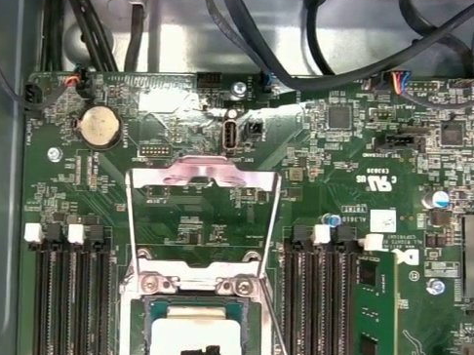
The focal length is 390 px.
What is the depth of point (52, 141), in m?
0.200
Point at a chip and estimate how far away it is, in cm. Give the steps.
Position in the image: (451, 135)
Opposite edges: (452, 121), (452, 145)
Size in pixels = 145 - 121 = 24 px
Actual size: about 1.3 cm
Depth = focal length * actual size / size in pixels = 390 * 1.3 / 24 = 21.1 cm
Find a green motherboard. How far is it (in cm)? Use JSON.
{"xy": [167, 181], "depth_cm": 15.4}
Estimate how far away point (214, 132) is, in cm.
19.9
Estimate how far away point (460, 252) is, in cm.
19.4
